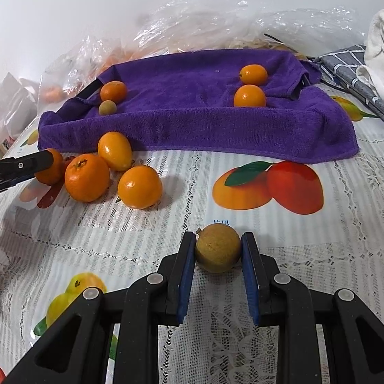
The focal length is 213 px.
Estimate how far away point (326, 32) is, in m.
0.25
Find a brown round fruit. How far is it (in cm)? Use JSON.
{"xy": [219, 248], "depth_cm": 10.1}
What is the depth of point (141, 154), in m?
0.19
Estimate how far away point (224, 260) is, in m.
0.10
